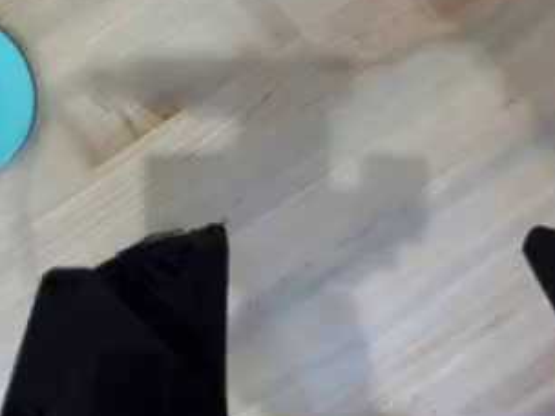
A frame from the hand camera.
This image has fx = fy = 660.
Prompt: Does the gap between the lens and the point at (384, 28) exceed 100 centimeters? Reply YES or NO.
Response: NO.

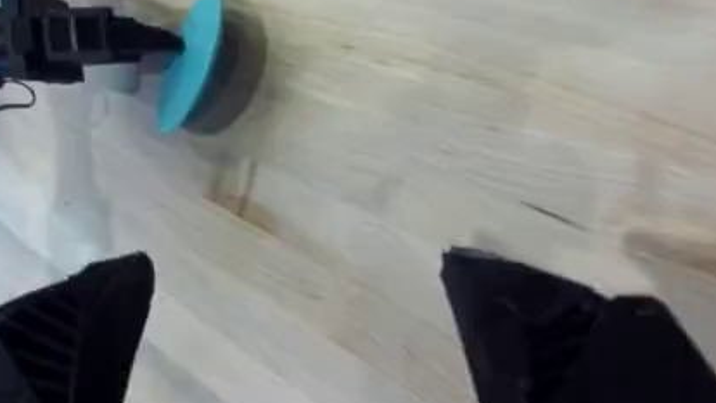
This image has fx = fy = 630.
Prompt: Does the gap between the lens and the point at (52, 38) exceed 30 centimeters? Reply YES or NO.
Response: YES.

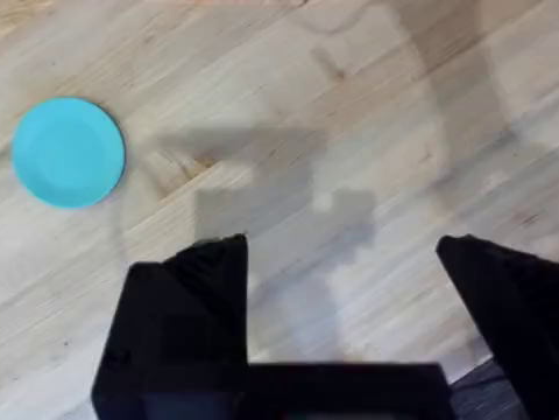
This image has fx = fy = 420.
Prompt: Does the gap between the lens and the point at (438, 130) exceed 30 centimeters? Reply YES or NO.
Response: YES.

